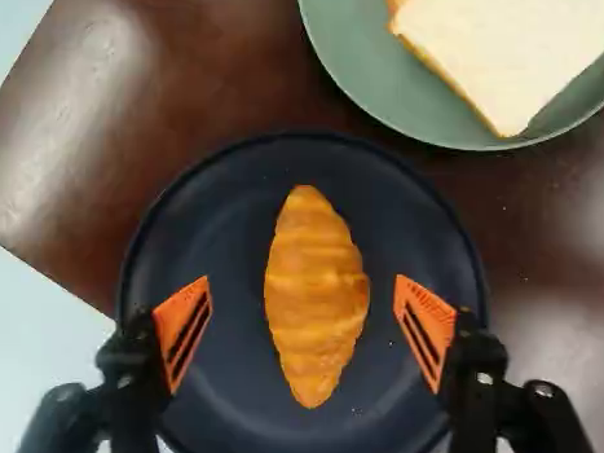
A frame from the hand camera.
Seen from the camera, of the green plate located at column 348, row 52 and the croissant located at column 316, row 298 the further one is the green plate.
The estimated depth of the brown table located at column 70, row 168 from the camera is 23.6 centimetres.
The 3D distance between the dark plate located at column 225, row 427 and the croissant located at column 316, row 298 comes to 12.9 centimetres.
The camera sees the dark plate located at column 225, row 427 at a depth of 21.9 centimetres.
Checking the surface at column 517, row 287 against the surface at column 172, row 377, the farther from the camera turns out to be the surface at column 517, row 287.
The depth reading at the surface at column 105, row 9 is 23.8 centimetres.
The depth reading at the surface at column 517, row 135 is 21.6 centimetres.
